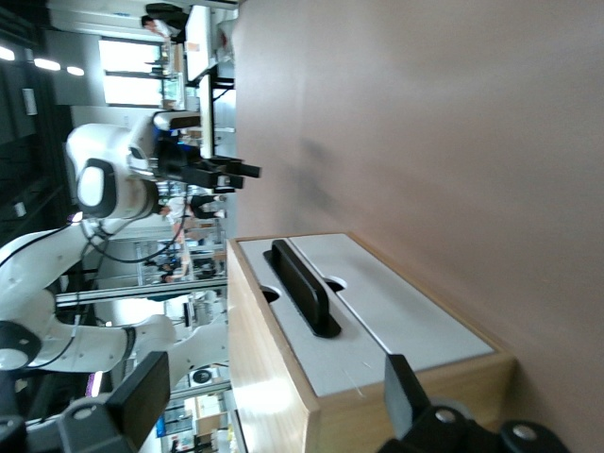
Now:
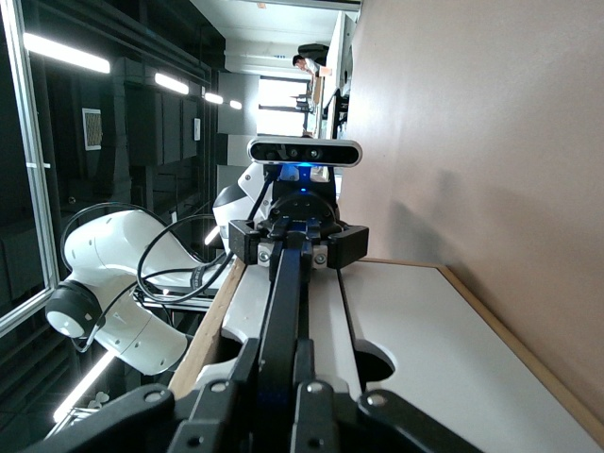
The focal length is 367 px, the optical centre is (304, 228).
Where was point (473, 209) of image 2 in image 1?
[360, 198]
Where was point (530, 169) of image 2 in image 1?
[388, 180]
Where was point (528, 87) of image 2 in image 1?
[383, 138]
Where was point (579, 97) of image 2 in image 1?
[405, 152]
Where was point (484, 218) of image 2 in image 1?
[367, 203]
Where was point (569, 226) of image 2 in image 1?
[406, 209]
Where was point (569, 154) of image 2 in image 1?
[403, 177]
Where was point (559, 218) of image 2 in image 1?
[402, 205]
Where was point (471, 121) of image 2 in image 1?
[354, 146]
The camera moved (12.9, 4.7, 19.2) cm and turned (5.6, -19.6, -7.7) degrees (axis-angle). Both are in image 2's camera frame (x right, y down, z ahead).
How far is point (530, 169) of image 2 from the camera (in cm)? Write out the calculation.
In image 1: (388, 180)
Lens distortion: small
Without the rotation = (388, 180) rotated by (-5.6, 19.6, 7.7) degrees = (541, 234)
Shift in y = 234 - 169 = 65 px
Pixels from centre = 234 - 228 = 6 px
Depth = (focal length · move down - pixels from centre · move ahead) / shift = (367 · 4.7 - 6 · 19.2) / 65 = (1724.9 - 115.2) / 65 = 1609.7 / 65 = 24.8 cm
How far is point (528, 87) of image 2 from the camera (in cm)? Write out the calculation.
In image 1: (383, 138)
Lens distortion: small
Without the rotation = (383, 138) rotated by (-5.6, 19.6, 7.7) degrees = (539, 187)
Shift in y = 187 - 87 = 100 px
Pixels from centre = 187 - 228 = -41 px
Depth = (focal length · move down - pixels from centre · move ahead) / shift = (367 · 4.7 - (-41) · 19.2) / 100 = (1724.9 - (-787.2)) / 100 = 2512.1 / 100 = 25.1 cm
